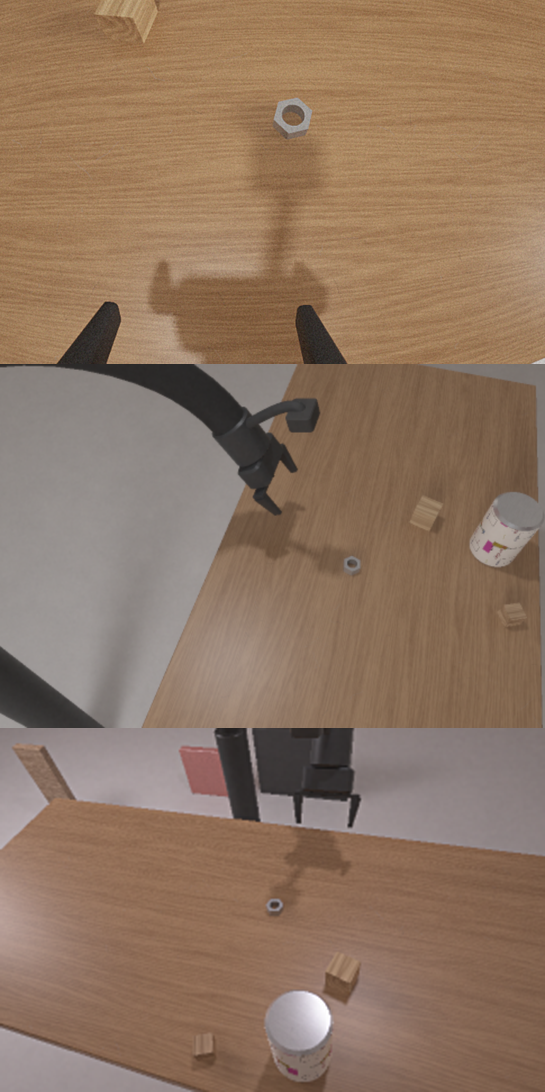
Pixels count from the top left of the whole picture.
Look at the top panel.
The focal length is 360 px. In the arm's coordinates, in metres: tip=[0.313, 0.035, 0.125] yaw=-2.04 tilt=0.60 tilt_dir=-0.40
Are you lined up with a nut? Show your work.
Nut: at (297, 109)
Going straight down, the gripper lands at: (220, 298)
Gap right in the image ≈ 0.056 m
Gap up in the image ≈ 0.136 m
Image right, in the arm's axes = (cos(yaw), sin(yaw)) = (cos(-2.04), sin(-2.04)) = (-0.452, -0.892)
Image up, in the arm's axes = (-sin(yaw), cos(yaw)) = (0.892, -0.452)
Move = gap right · image right + gap up · image up = 0.056 · (-0.452, -0.892) + 0.136 · (0.892, -0.452) = (0.096, -0.111) m
Target = tip + move = (0.313, 0.035) + (0.096, -0.111) = (0.409, -0.076) m
Distance to move = √(0.096² + (-0.111)²) = 0.147 m
Lined up (within 0.02 m)? 0.147 ≥ 0.02, so no
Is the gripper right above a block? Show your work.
Block: at (126, 12)
Going straight down, the gripper lands at: (220, 298)
Gap right in the image ≈ -0.075 m
Gap up in the image ≈ 0.213 m
Image right, in the arm's axes = (cos(yaw), sin(yaw)) = (cos(-2.04), sin(-2.04)) = (-0.452, -0.892)
Image up, in the arm's axes = (-sin(yaw), cos(yaw)) = (0.892, -0.452)
Move = gap right · image right + gap up · image up = -0.075 · (-0.452, -0.892) + 0.213 · (0.892, -0.452) = (0.224, -0.029) m
Target = tip + move = (0.313, 0.035) + (0.224, -0.029) = (0.537, 0.006) m
Distance to move = √(0.224² + (-0.029)²) = 0.226 m
Lined up (within 0.02 m)? 0.226 ≥ 0.02, so no
